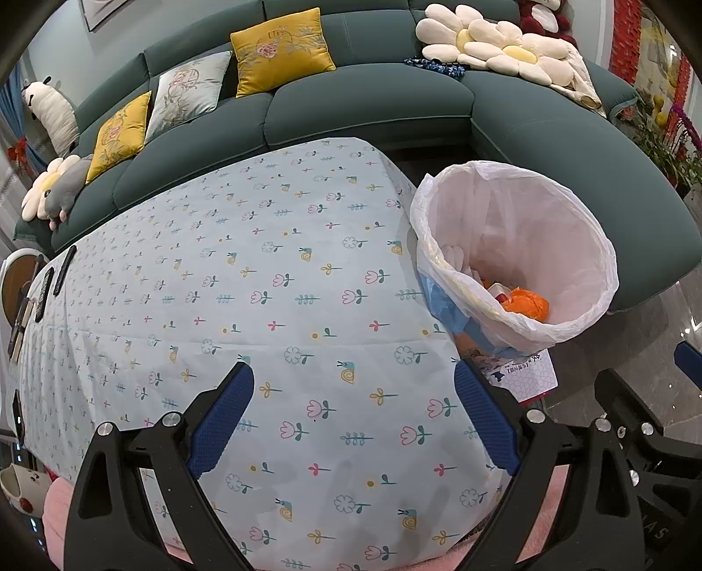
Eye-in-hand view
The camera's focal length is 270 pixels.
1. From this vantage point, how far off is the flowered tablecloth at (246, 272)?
~11.4 inches
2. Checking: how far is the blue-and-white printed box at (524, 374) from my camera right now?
~15.6 inches
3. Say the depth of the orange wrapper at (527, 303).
~12.0 inches
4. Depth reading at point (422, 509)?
~5.8 inches
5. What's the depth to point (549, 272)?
~13.3 inches
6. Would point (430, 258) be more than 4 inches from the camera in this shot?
yep
